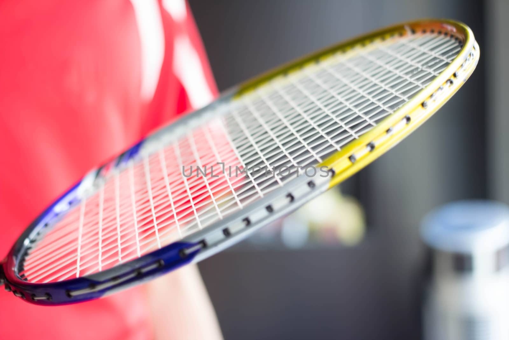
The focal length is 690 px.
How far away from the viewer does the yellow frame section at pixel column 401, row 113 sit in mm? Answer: 298 mm
